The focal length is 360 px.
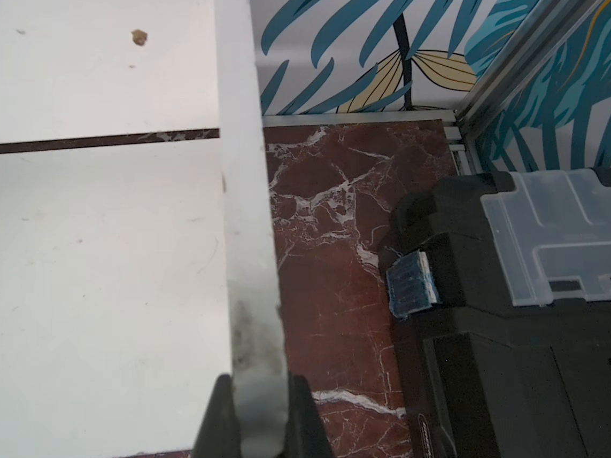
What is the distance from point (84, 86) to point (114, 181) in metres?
0.063

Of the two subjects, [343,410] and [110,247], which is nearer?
[110,247]

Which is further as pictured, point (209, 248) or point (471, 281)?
point (471, 281)

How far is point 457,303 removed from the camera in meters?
0.298

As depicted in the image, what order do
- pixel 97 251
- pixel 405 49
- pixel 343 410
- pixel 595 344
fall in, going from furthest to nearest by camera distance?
1. pixel 405 49
2. pixel 343 410
3. pixel 595 344
4. pixel 97 251

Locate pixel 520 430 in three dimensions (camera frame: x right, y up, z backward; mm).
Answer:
(136, -119, -262)

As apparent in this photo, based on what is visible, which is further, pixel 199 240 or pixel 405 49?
pixel 405 49

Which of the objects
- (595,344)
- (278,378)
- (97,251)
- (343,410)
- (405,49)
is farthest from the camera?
(405,49)

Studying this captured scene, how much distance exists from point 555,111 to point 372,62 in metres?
0.221

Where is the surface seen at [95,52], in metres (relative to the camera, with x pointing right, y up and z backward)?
(-0.083, 0.065, -0.128)

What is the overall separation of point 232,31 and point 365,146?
0.437 metres

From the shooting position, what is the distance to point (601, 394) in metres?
0.268

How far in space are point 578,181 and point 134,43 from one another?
0.345 m

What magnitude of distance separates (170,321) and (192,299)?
1.4cm

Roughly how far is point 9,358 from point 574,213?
15.13 inches

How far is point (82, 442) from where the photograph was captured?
6.22 inches

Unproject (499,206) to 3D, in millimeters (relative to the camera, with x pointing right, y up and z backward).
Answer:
(151, 18, -304)

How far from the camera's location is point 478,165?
567mm

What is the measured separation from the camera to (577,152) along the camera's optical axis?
43.4 centimetres

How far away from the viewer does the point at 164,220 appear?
7.51 inches

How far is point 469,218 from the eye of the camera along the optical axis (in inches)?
11.86

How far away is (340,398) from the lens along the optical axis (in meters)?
0.417

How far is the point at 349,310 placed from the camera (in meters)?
0.447
